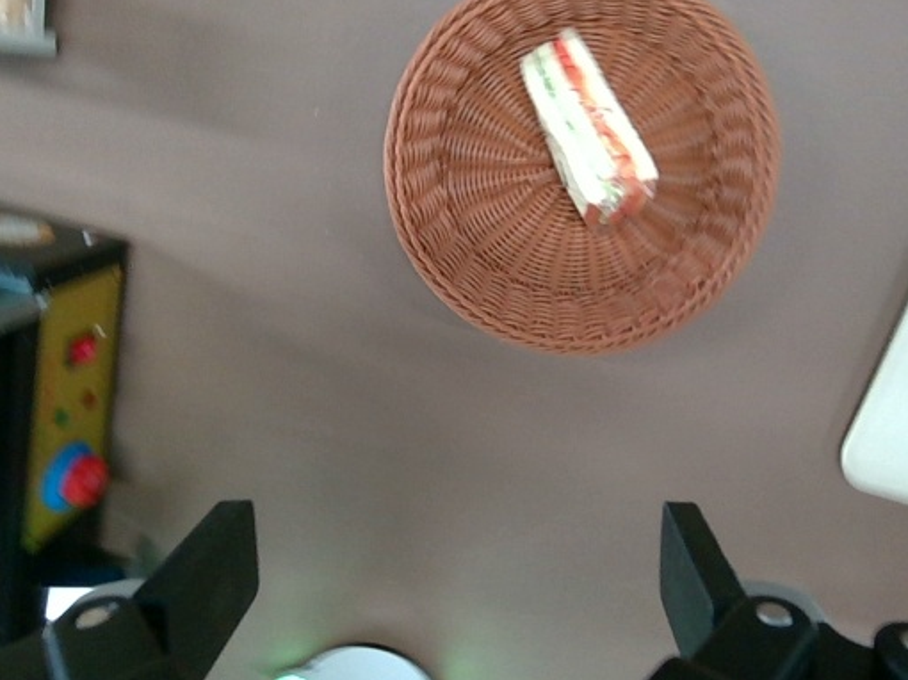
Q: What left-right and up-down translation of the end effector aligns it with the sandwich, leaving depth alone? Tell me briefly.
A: Approximately 62 mm right and 112 mm up.
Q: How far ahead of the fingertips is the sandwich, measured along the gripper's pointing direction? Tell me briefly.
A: Looks like 329 mm.
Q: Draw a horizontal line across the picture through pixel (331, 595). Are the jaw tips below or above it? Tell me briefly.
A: The jaw tips appear above pixel (331, 595) in the picture.
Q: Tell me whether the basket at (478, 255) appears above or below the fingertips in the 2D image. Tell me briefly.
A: The basket at (478, 255) appears above the fingertips in the 2D image.
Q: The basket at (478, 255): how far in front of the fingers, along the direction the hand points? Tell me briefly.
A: 422 mm.
